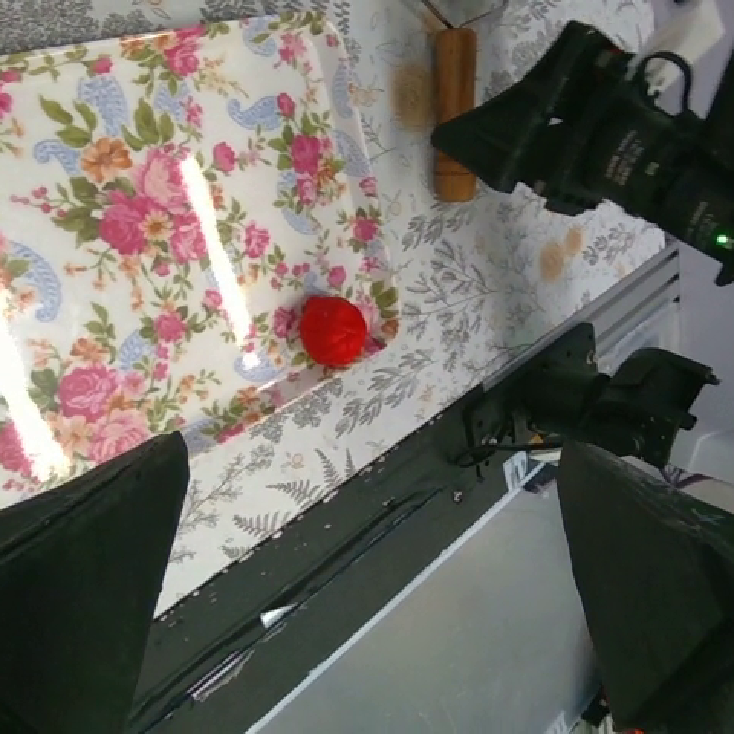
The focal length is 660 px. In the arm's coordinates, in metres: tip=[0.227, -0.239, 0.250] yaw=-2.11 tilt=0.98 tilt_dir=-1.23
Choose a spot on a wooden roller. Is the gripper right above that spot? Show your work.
Wooden roller: pixel (456, 38)
Where the gripper would land: (39, 348)
Gap right in the picture: about 0.281 m
Gap up in the picture: about 0.195 m
Picture right, in the arm's axes = (cos(yaw), sin(yaw)) = (cos(-2.11), sin(-2.11)) = (-0.513, -0.858)
Picture up, in the arm's axes = (-sin(yaw), cos(yaw)) = (0.858, -0.513)
Move = gap right * picture right + gap up * picture up = 0.281 * (-0.513, -0.858) + 0.195 * (0.858, -0.513) = (0.023, -0.341) m
Target = tip + move = (0.227, -0.239) + (0.023, -0.341) = (0.250, -0.580) m
Distance to move = sqrt(0.023^2 + (-0.341)^2) = 0.342 m
Lined up (within 0.02 m)? 0.342 >= 0.02, so no
